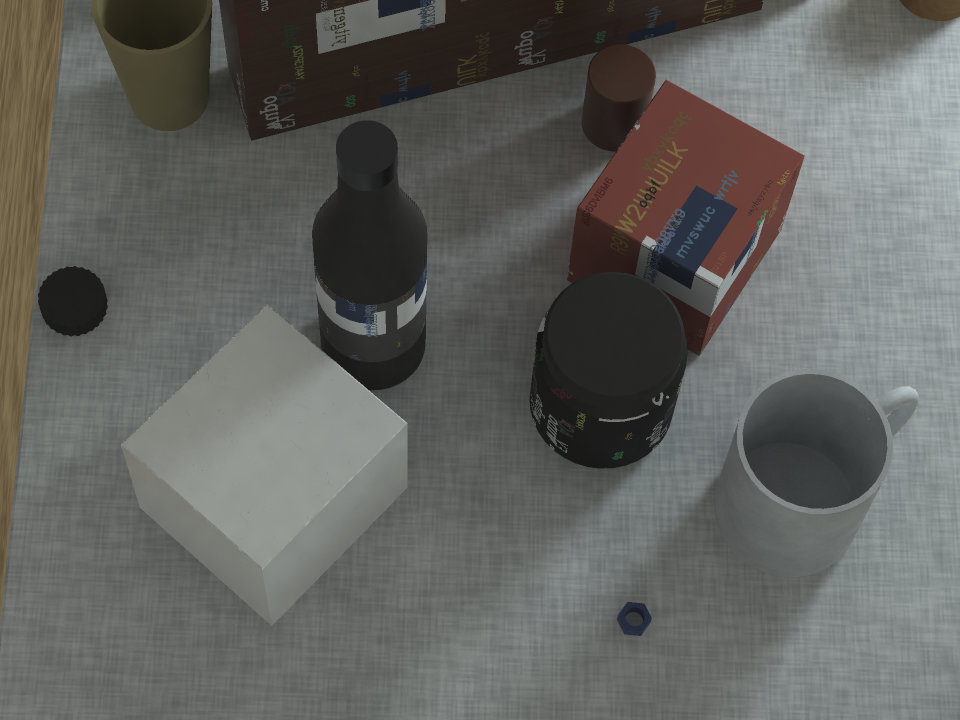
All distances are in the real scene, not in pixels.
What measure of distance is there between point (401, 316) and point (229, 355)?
94mm

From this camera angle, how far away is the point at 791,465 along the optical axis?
1.334 meters

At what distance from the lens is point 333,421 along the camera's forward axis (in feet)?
4.060

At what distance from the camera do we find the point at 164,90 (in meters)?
1.359

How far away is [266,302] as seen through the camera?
1.370 m

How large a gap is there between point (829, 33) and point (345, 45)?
0.310 metres

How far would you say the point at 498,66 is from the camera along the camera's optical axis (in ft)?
4.664

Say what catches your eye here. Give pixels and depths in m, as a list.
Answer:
- cap (72, 301): 1.353 m
- box (687, 207): 1.298 m

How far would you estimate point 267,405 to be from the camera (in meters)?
1.240

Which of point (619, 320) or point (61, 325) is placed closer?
point (619, 320)

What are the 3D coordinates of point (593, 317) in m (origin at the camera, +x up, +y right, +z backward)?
(0.023, 0.060, -1.264)

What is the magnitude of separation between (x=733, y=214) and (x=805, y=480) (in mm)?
157

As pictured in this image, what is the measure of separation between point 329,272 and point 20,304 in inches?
38.59

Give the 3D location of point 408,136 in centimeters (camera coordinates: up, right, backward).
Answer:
(13.3, -4.3, -141.7)

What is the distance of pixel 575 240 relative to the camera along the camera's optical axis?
133.1 cm

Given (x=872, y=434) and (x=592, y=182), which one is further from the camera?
(x=592, y=182)

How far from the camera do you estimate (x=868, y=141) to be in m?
1.424

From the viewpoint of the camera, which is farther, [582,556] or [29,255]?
[29,255]
